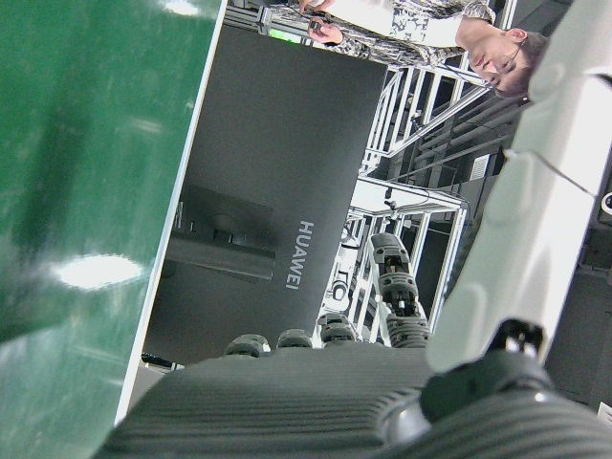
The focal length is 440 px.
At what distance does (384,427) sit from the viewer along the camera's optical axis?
7.4cm

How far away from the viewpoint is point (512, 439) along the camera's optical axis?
60 millimetres

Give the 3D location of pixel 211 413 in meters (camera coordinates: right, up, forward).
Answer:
(-0.017, -0.033, 0.080)

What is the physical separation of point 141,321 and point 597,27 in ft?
0.749

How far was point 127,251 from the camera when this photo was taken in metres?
0.187

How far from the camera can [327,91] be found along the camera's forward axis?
536mm

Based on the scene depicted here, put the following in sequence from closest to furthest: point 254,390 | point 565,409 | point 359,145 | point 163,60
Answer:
point 565,409, point 254,390, point 163,60, point 359,145

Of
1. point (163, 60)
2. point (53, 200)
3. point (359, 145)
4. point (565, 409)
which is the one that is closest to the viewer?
point (565, 409)

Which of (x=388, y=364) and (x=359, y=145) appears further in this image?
(x=359, y=145)

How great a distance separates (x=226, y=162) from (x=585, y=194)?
0.538 m

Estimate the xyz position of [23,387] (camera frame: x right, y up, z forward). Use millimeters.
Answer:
(-81, -44, 126)

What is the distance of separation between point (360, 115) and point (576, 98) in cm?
48.0

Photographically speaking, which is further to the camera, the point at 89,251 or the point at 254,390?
the point at 89,251

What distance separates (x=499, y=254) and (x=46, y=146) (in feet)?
0.342

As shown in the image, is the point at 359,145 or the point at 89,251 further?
the point at 359,145

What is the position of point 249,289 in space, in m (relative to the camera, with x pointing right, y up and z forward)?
(-0.086, -0.083, 0.655)

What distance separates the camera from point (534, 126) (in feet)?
0.273

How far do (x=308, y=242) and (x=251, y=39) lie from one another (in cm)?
26.6

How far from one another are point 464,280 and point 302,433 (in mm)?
39

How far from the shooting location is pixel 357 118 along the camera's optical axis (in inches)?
21.48

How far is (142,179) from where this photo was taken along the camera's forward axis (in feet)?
0.598

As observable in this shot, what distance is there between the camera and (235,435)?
0.075 m

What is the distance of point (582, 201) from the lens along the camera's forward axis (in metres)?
0.076
